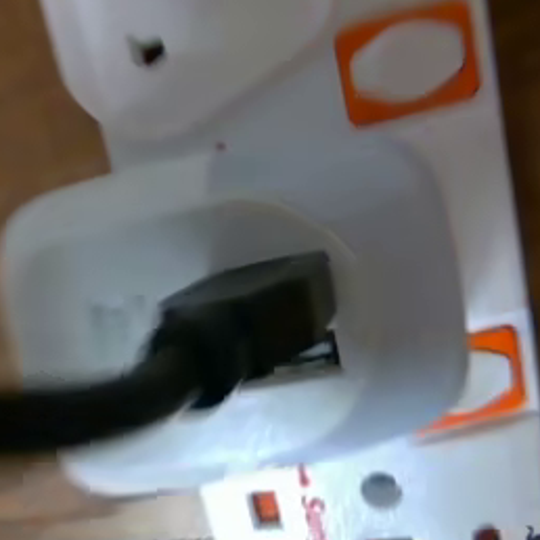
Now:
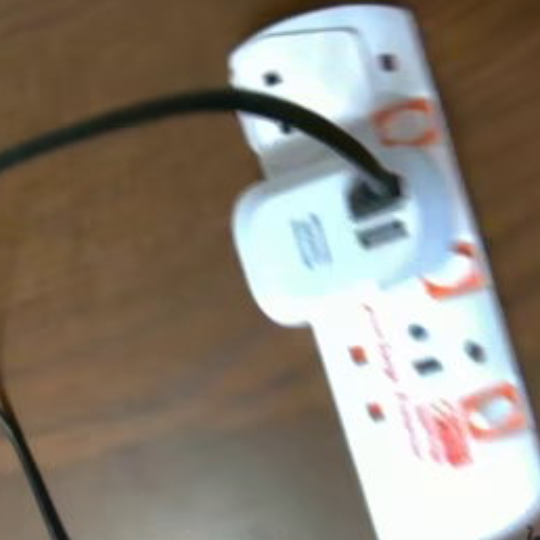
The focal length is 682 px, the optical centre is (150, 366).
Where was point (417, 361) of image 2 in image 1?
[373, 539]
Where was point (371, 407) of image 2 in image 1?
out of view
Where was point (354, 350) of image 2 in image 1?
[260, 500]
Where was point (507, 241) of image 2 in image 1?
out of view
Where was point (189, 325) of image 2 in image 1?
[17, 378]
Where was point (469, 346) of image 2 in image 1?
[478, 533]
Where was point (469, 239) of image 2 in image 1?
[512, 319]
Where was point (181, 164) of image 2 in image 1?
out of view
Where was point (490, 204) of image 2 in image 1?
out of view
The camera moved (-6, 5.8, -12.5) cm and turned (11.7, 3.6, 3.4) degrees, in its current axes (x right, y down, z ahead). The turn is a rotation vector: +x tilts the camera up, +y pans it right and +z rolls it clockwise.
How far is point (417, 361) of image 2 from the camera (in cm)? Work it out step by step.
In image 1: (373, 539)
Lens distortion: small
With the camera's turn undone = (373, 539) rotated by (-11.7, -3.6, -3.4) degrees = (356, 679)
Shift in y = 679 - 361 = 318 px
Pixels from centre = 679 - 366 = 313 px
Depth = (focal length * move down - pixels from centre * move ahead) / shift = (682 * 5.8 - 313 * (-12.5)) / 318 = (3955.6 - (-3912.5)) / 318 = 7868.1 / 318 = 24.7 cm
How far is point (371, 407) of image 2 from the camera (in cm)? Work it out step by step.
In image 1: out of view, so can't triangulate
Depth: about 25.4 cm
